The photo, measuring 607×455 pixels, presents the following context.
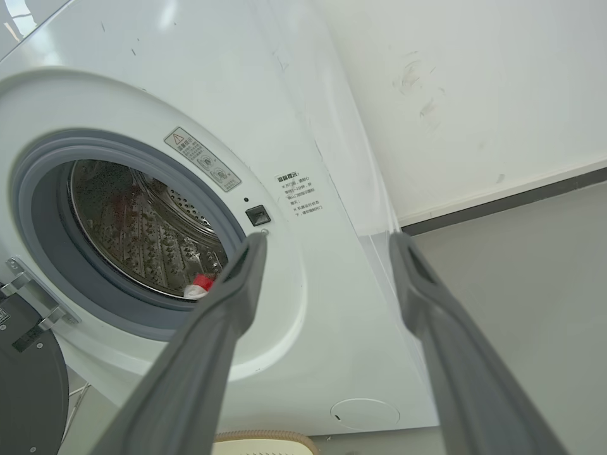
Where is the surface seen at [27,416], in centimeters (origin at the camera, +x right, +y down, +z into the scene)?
(-41.5, 28.4, 47.0)

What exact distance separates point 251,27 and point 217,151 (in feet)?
0.406

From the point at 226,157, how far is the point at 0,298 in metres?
0.425

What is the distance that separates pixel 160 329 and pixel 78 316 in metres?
0.146

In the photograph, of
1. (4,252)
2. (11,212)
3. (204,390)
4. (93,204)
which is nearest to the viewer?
(204,390)

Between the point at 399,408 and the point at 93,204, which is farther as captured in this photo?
the point at 93,204

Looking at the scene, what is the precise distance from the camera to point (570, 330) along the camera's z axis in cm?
54.7

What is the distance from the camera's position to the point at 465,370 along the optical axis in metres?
0.063

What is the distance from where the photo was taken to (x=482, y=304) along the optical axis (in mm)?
688

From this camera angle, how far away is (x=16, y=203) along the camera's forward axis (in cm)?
41.9

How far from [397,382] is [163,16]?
1.706 ft

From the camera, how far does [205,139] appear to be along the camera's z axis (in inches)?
12.66

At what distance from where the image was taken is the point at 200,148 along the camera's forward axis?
0.329 m

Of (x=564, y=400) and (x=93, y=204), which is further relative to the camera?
(x=93, y=204)

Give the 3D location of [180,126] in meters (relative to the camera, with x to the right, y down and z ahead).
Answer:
(-0.123, -0.102, 0.319)

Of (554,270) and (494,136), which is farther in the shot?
(494,136)

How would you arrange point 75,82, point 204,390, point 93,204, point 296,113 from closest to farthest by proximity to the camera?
point 204,390, point 296,113, point 75,82, point 93,204

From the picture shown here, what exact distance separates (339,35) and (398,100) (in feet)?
0.722

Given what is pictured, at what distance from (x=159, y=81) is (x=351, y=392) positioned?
1.607ft

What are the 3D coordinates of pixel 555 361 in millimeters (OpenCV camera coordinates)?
(449, 240, 519)

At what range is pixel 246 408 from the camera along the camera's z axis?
0.573 m

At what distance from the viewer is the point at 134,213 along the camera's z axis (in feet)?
2.526

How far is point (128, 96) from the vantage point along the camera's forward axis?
30.9cm
